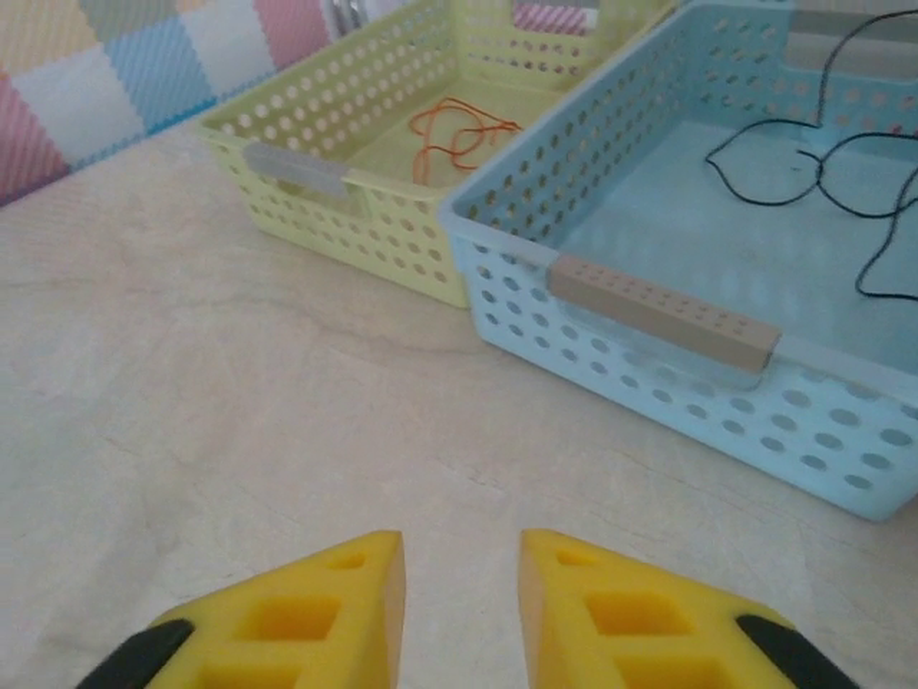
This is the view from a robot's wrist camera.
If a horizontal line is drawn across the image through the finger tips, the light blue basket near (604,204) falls above it.
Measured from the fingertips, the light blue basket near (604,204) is 32 cm away.
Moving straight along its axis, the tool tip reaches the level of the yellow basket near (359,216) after 24 cm.
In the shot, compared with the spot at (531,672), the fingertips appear higher.
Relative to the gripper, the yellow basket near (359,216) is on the left.
